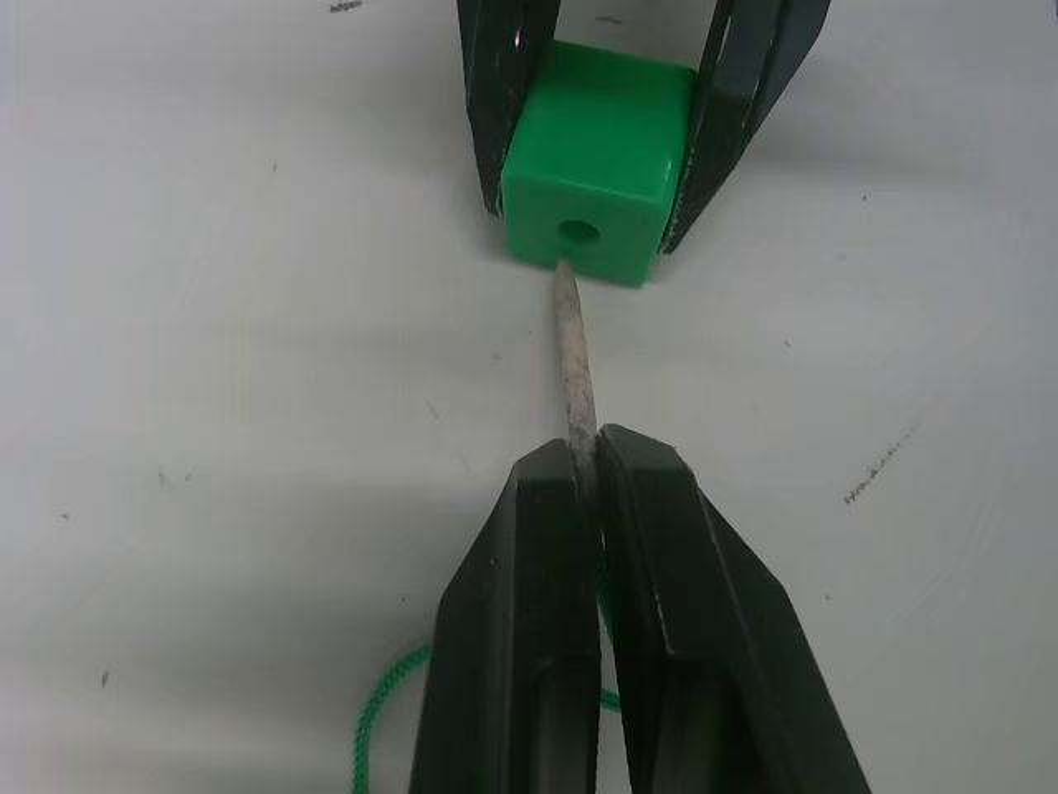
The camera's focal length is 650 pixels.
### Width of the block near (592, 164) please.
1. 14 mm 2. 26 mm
2. 26 mm

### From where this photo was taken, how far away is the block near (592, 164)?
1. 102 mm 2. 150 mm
1. 102 mm

